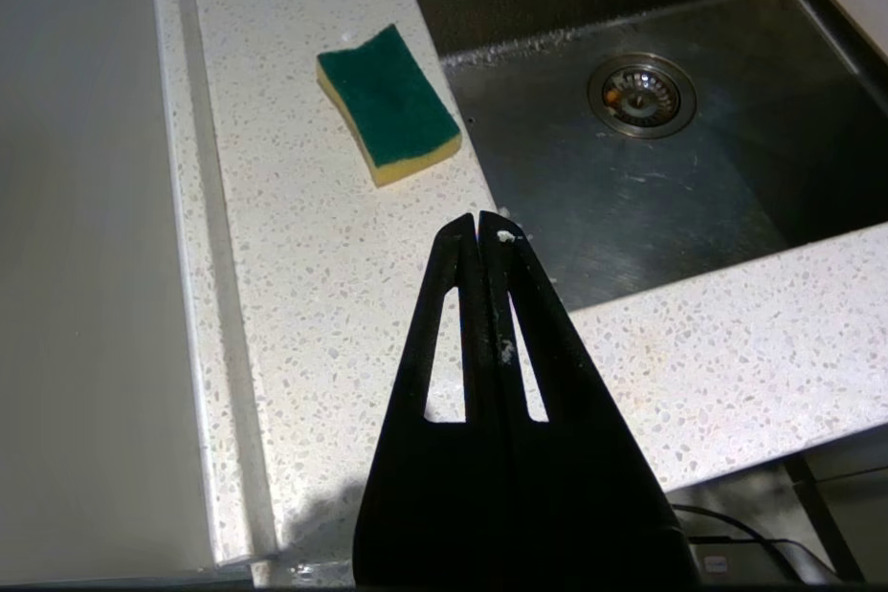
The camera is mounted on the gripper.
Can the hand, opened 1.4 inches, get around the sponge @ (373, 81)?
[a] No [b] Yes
a
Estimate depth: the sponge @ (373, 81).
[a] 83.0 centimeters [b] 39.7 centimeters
b
